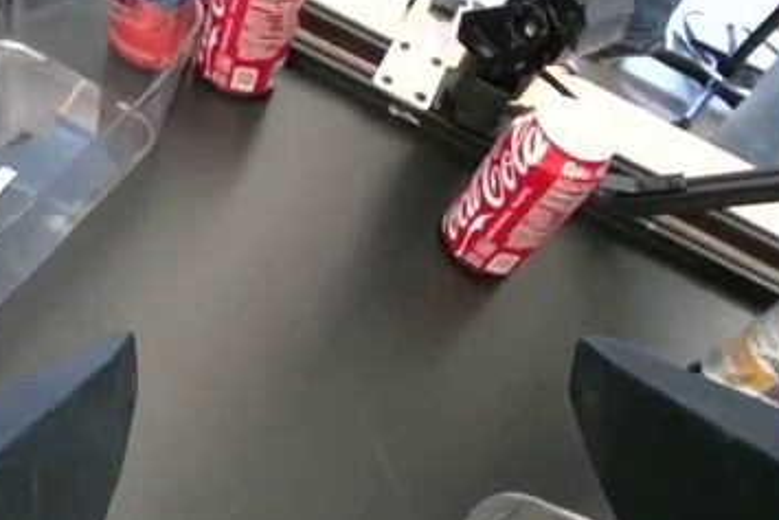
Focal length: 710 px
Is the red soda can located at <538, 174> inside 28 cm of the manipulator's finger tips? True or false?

false

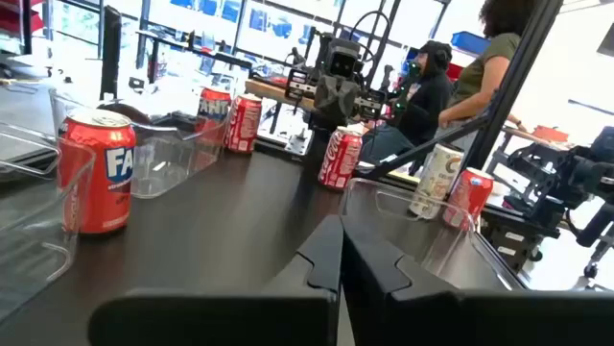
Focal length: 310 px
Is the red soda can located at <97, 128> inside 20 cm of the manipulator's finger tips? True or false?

false

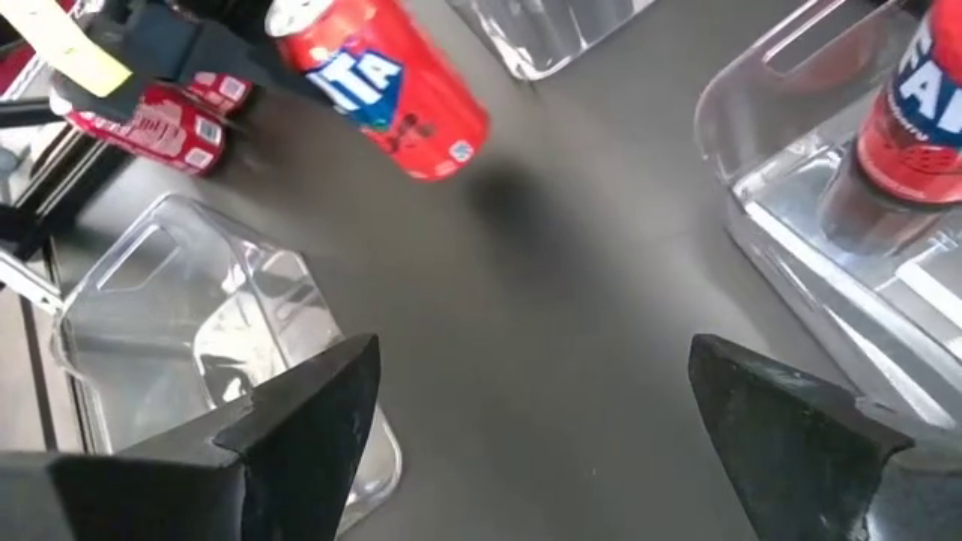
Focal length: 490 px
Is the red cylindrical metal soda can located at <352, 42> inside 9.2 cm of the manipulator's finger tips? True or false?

false

